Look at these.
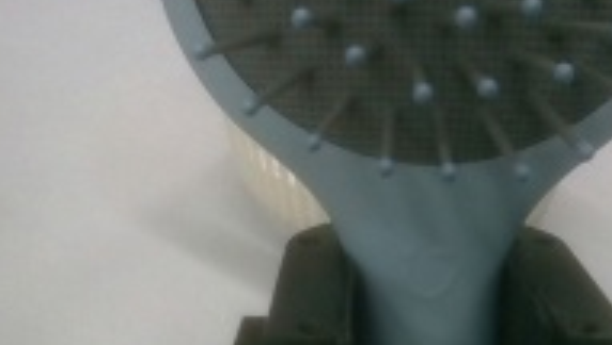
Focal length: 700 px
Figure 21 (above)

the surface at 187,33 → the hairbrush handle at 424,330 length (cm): 4.7
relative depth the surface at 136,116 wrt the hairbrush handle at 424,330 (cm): 30.4
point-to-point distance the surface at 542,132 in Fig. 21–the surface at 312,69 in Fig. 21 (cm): 2.8
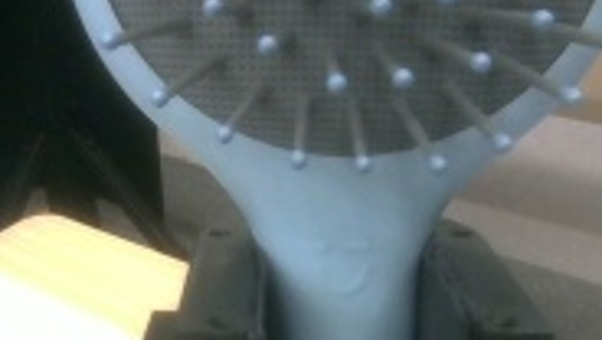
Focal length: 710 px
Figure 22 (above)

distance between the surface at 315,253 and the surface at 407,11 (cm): 3.1
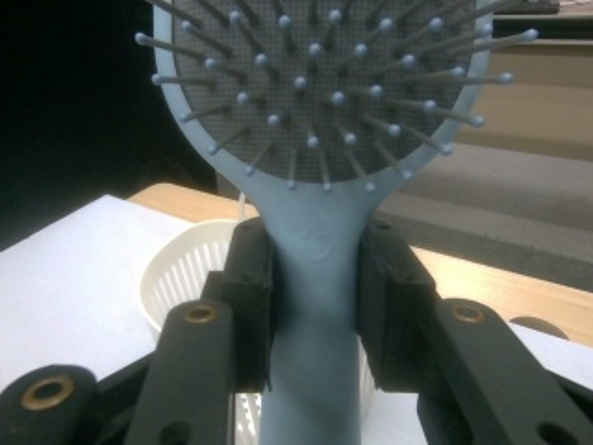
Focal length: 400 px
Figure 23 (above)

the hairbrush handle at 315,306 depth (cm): 9.0
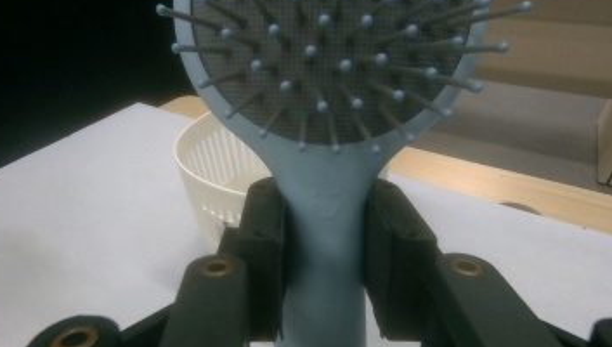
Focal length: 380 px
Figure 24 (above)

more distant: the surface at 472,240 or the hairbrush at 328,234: surface at 472,240
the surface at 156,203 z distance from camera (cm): 39.0
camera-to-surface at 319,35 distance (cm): 7.8
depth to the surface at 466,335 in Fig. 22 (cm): 7.6
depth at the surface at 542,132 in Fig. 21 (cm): 8.0
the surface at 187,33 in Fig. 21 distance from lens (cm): 8.7
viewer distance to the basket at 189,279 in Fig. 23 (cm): 30.7
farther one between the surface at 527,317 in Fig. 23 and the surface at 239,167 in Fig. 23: surface at 527,317 in Fig. 23
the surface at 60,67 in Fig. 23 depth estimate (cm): 108.3
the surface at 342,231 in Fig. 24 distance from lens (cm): 8.9
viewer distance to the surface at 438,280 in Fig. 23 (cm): 42.8
